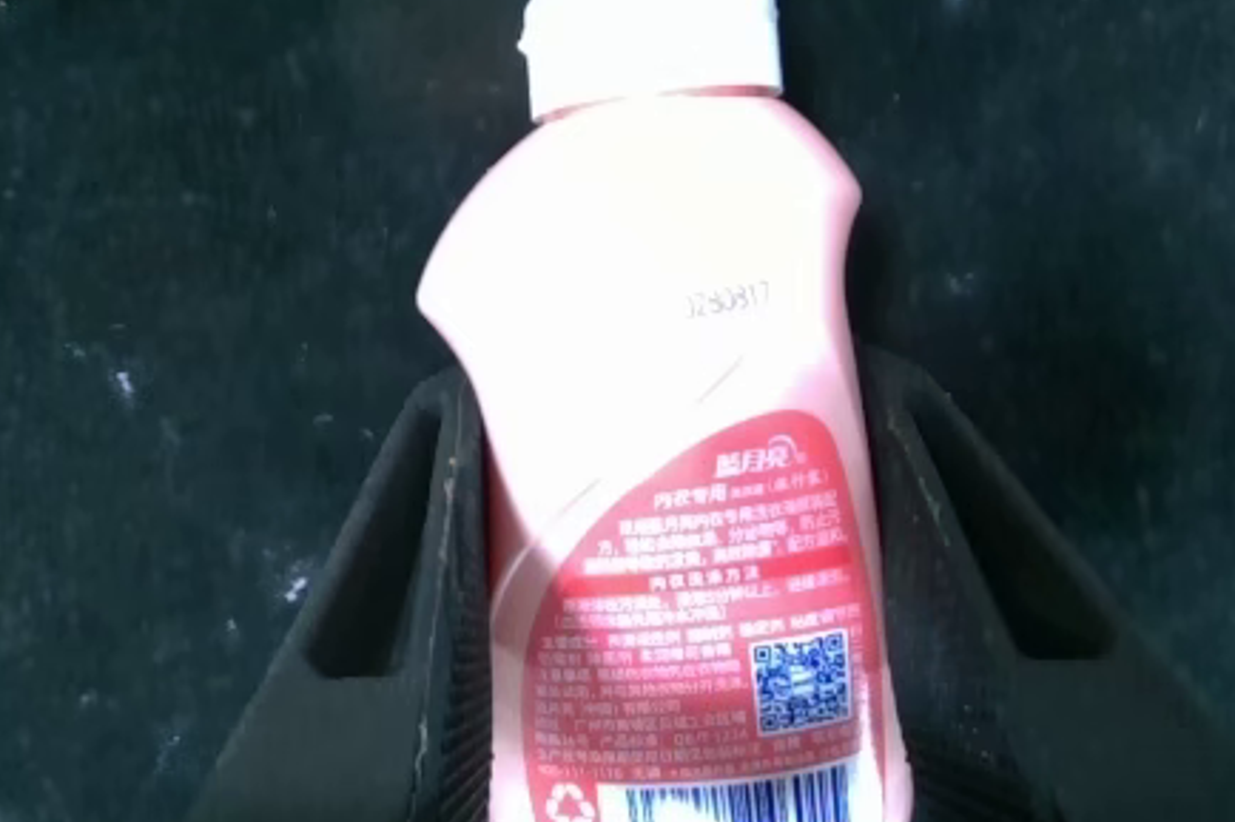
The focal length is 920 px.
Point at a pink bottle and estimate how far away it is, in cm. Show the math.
Location: (630, 291)
Edge pixels: (488, 429), (856, 396)
Apparent size = sqrt((856 - 488)^2 + (429 - 396)^2) = 369 px
Real size ≈ 4.1 cm
Depth = focal length * real size / apparent size = 920 * 4.1 / 369 = 10.2 cm
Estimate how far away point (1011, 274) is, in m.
0.125
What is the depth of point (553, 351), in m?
0.096
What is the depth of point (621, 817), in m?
0.099
